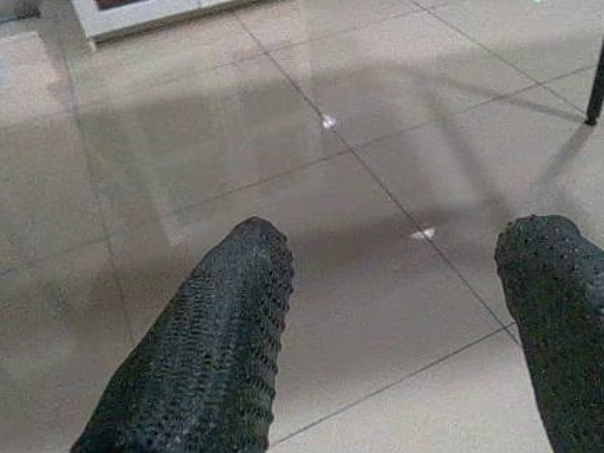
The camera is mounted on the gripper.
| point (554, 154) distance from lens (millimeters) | 1110 |
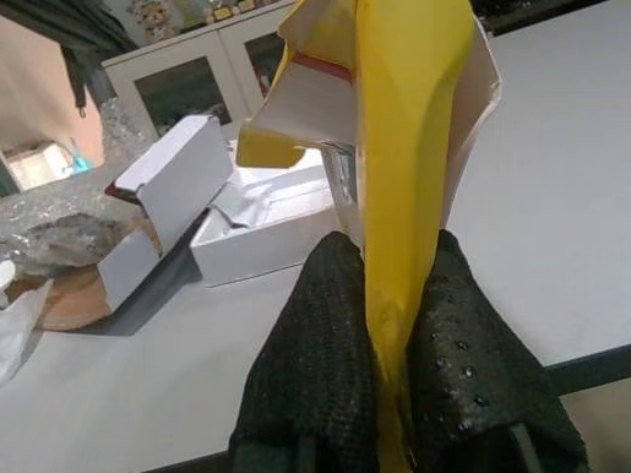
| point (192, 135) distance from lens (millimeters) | 357 |
